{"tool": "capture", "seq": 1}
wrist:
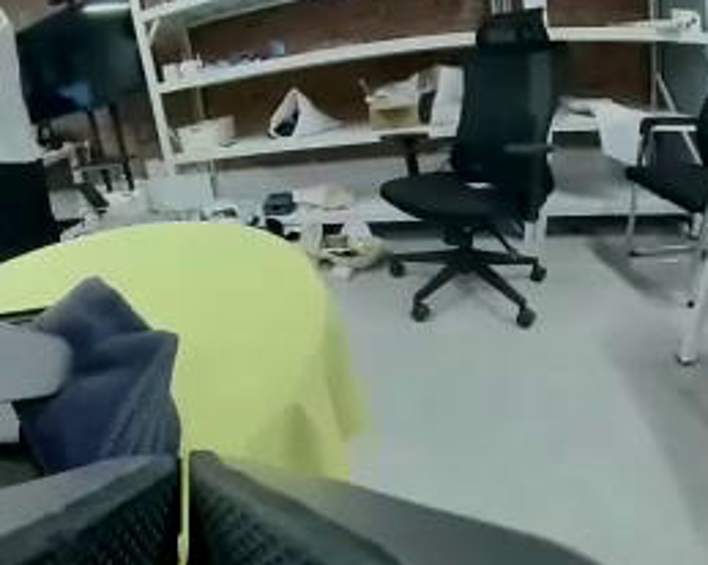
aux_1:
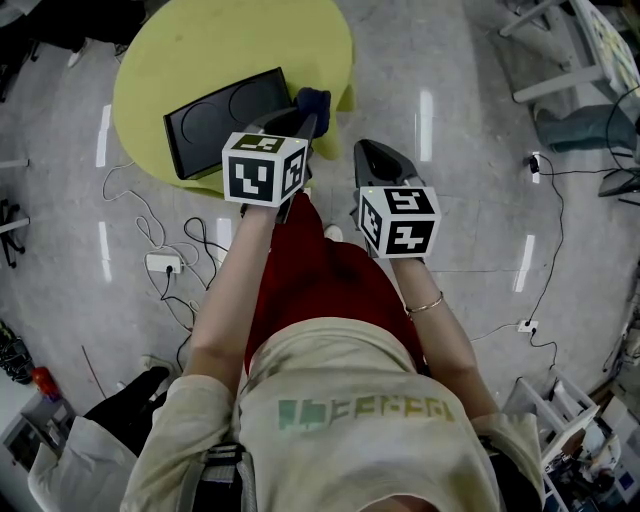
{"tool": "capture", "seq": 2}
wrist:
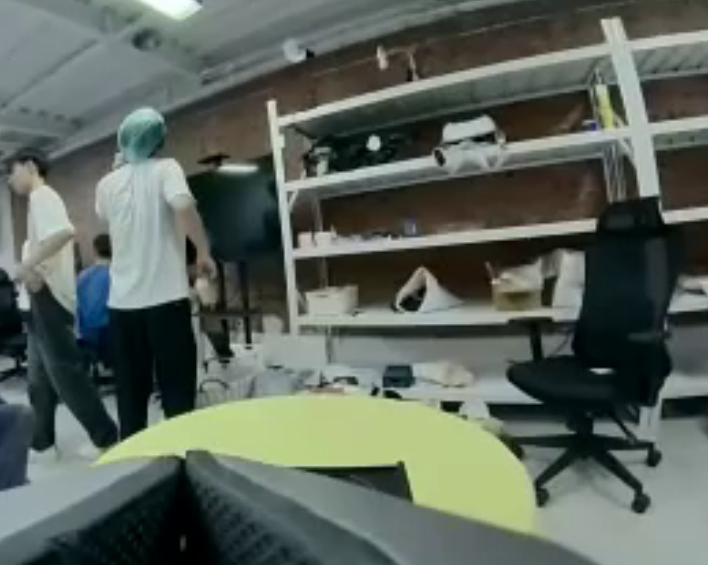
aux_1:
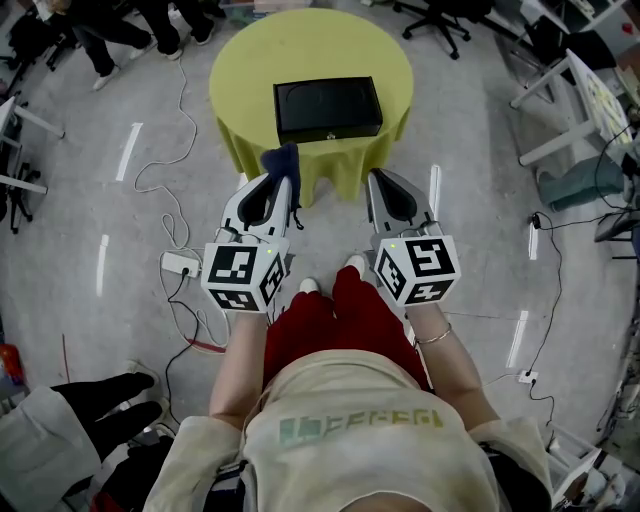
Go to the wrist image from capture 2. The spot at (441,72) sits 302 cm from the camera.
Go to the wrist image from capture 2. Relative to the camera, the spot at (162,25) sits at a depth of 276 cm.
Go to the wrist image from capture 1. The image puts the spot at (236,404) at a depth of 29 cm.
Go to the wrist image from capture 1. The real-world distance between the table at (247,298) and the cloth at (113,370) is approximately 27 cm.
